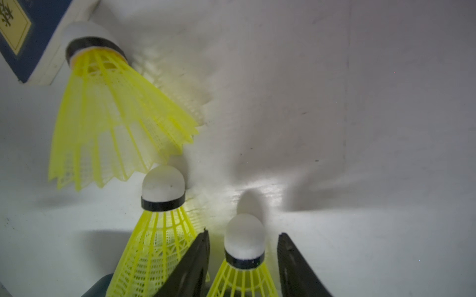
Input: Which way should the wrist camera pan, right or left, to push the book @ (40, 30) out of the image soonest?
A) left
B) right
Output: B
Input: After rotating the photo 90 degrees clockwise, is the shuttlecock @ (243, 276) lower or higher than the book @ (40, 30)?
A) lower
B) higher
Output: A
